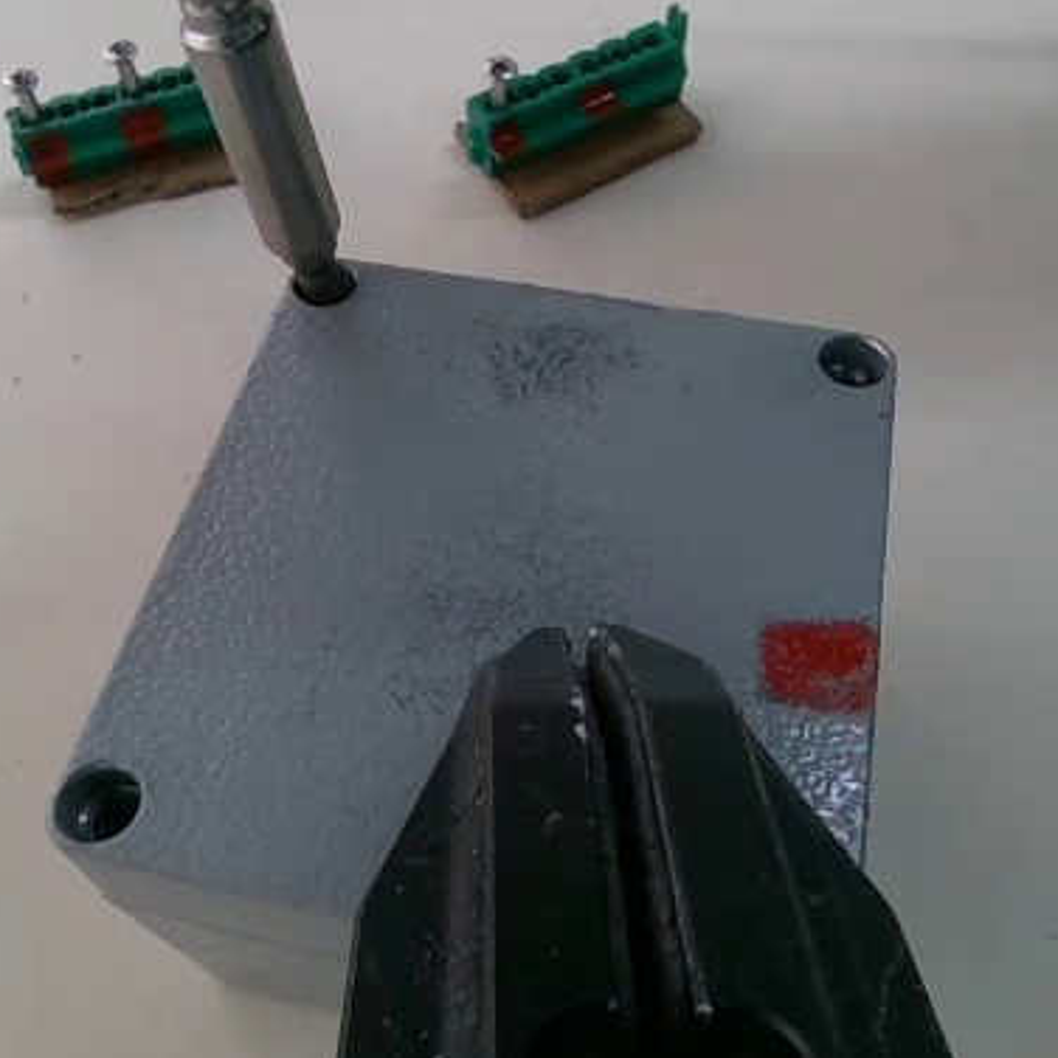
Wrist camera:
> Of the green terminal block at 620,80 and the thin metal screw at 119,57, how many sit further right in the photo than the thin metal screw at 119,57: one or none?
One
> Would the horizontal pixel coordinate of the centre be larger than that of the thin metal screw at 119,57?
Yes
